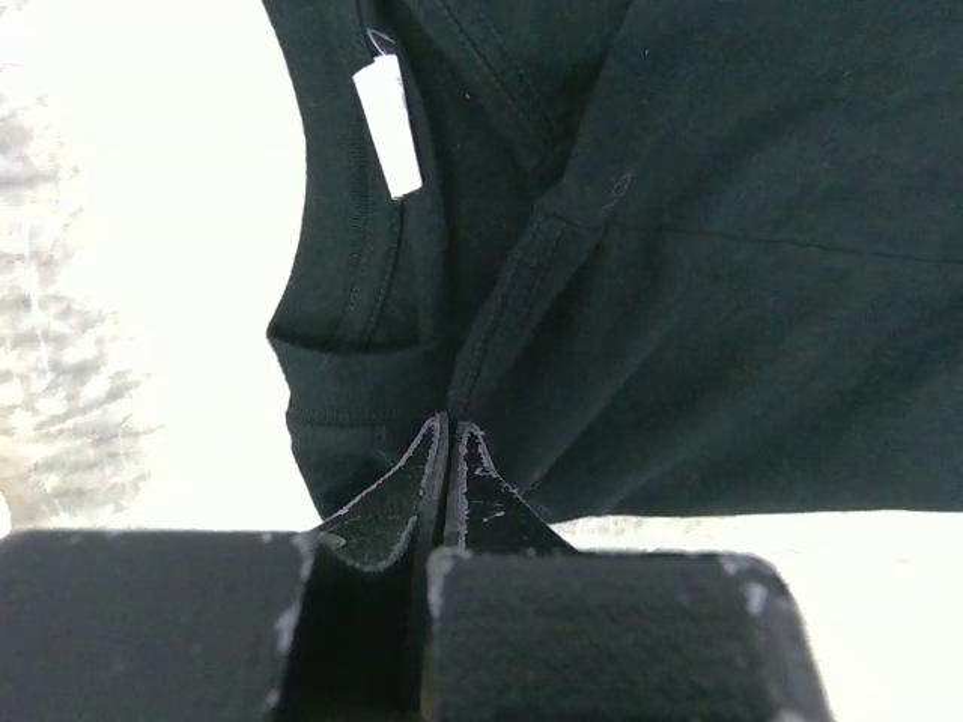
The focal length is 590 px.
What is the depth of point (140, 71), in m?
0.15
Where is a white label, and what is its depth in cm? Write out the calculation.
Pixel: (379, 83)
Edge pixels: (373, 63), (413, 190)
Apparent span = √((413 - 373)² + (190 - 63)²) = 133 px
Real span ≈ 3.1 cm
Depth = focal length × real span / apparent span = 590 × 3.1 / 133 = 13.8 cm
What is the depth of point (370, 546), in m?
0.07
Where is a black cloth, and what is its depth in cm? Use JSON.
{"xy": [670, 266], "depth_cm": 17.0}
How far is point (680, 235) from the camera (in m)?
0.17
